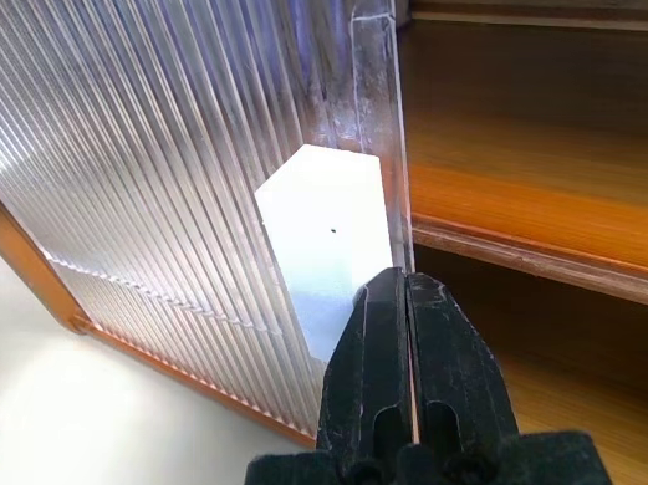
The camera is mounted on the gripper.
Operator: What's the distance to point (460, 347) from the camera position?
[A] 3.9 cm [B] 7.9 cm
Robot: B
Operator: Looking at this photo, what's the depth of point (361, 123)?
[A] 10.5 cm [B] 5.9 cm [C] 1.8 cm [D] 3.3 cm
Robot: A
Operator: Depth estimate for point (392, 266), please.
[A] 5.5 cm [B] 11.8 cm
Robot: B
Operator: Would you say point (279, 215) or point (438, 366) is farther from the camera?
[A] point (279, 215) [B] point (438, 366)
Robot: A
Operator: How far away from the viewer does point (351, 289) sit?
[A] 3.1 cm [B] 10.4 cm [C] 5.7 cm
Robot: B
